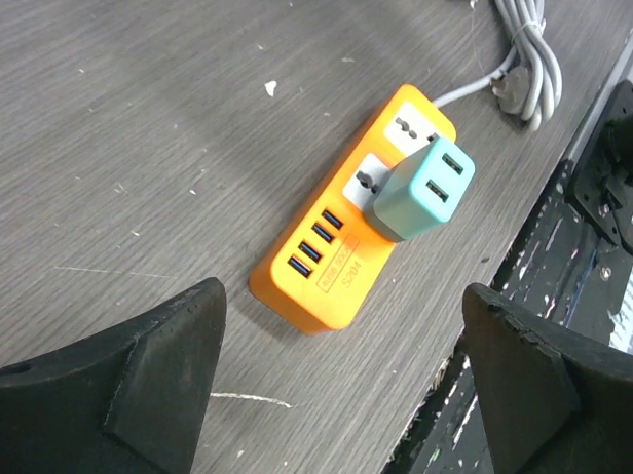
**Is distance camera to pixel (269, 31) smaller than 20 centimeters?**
nope

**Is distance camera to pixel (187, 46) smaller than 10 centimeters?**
nope

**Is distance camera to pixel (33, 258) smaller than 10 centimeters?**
nope

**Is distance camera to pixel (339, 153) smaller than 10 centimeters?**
nope

